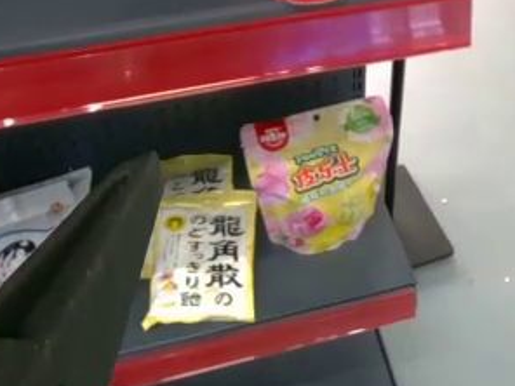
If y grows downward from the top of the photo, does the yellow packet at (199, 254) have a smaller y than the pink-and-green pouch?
No

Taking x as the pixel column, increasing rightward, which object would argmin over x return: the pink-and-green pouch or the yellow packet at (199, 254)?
The yellow packet

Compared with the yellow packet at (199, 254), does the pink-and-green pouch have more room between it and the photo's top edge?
No

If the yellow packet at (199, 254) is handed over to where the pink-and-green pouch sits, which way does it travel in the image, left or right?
Right

